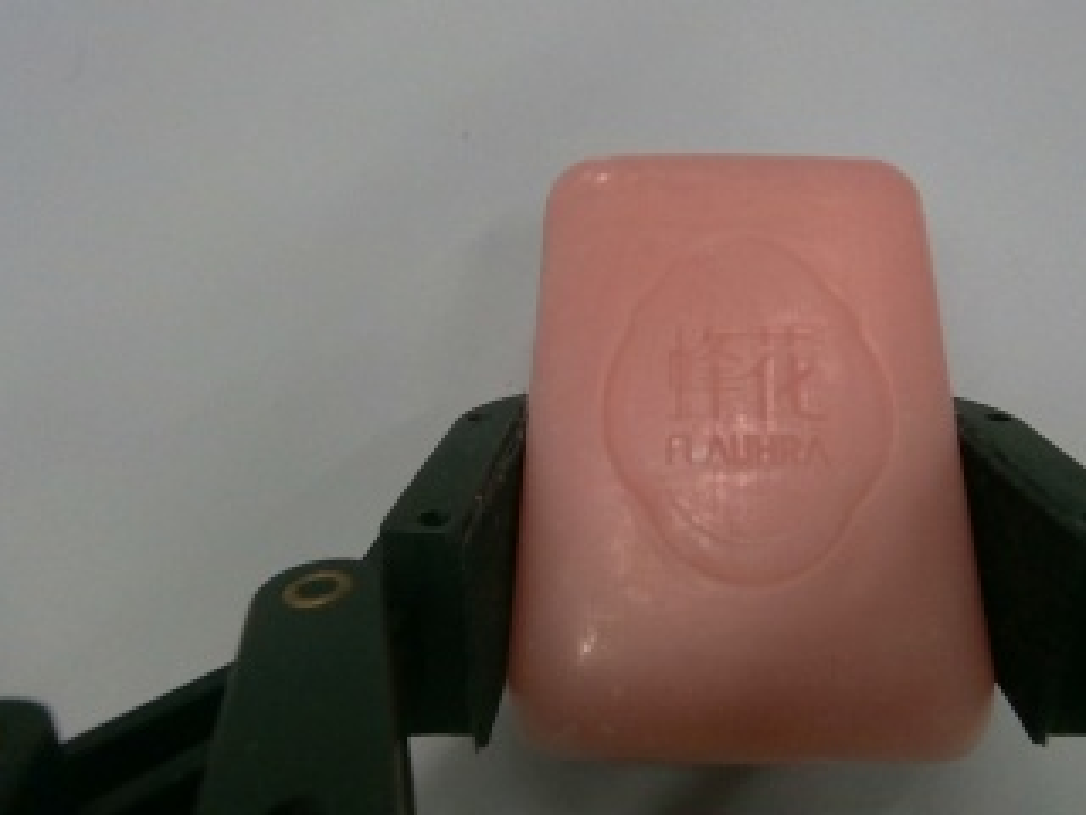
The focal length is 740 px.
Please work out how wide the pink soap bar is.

It measures about 4.6 cm.

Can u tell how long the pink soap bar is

6.5 cm or so.

